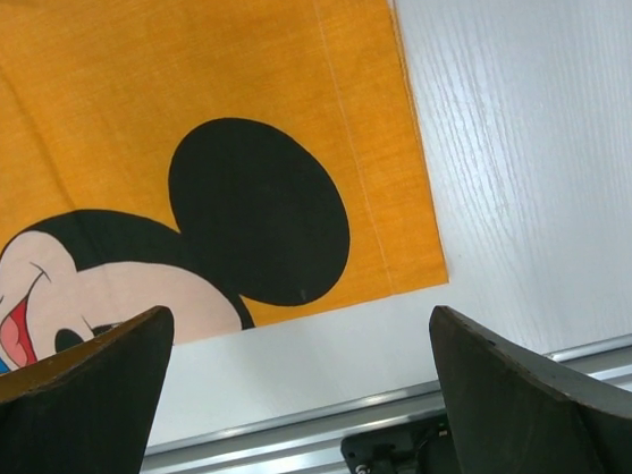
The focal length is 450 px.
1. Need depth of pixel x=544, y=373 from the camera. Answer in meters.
It's roughly 0.089m from the lens.
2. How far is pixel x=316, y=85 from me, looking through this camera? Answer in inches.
Pixel x=316, y=85 sits about 12.5in away.
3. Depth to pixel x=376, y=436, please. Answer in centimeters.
The camera is 42.1cm from pixel x=376, y=436.
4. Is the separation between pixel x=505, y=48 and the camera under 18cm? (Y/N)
N
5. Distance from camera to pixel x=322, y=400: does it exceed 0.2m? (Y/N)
Y
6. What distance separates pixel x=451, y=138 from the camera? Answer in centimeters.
Roughly 32.4cm.
